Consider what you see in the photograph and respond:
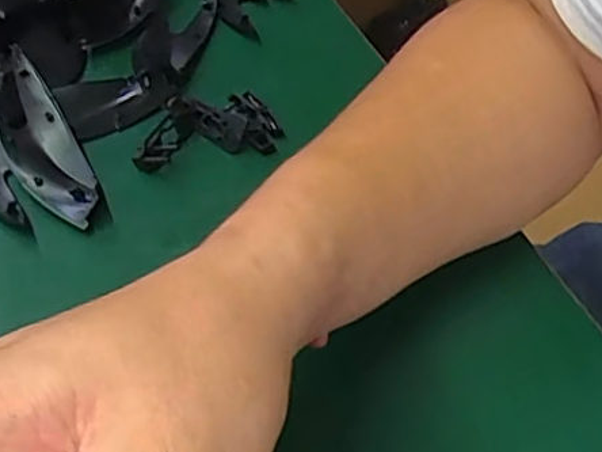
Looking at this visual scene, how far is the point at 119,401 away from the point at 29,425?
0.071 ft

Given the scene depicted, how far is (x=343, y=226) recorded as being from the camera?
251 millimetres

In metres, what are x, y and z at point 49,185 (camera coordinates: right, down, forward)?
(-0.116, -0.019, 0.350)

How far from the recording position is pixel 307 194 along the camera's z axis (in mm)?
251

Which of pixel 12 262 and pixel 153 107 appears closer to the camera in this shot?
pixel 12 262

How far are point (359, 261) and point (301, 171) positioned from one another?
0.037m

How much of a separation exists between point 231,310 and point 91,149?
0.649 ft

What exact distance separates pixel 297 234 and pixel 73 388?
86mm

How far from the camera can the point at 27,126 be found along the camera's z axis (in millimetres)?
368

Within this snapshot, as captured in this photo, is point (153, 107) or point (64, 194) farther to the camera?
point (153, 107)

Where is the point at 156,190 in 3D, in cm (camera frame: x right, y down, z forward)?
(-6.9, -1.7, 36.6)

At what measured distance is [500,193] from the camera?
1.059 ft

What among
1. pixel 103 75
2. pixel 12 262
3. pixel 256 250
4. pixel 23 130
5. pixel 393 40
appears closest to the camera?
pixel 256 250

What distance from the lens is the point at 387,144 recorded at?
0.278 meters

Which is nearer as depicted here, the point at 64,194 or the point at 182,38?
the point at 64,194

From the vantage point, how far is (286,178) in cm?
26.5

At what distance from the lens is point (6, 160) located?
359mm

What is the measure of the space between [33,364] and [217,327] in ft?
0.154

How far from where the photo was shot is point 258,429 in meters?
0.194

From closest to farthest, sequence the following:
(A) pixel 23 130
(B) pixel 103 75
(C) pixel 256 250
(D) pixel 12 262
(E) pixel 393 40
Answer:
(C) pixel 256 250
(D) pixel 12 262
(A) pixel 23 130
(B) pixel 103 75
(E) pixel 393 40

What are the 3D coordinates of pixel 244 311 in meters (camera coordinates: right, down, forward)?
(-0.015, 0.023, 0.210)

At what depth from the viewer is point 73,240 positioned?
0.340 meters

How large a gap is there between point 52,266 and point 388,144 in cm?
15.7
